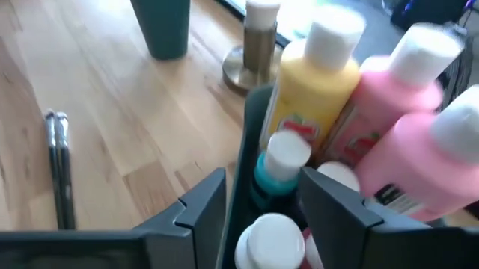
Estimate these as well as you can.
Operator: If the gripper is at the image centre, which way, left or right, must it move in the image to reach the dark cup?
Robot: left
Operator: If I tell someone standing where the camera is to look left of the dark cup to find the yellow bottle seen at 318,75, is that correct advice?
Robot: no
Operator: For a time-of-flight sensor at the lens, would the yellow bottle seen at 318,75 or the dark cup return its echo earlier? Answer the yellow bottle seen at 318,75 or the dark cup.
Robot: the yellow bottle
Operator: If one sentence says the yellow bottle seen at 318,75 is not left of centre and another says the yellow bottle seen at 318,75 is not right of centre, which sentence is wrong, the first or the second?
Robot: the second
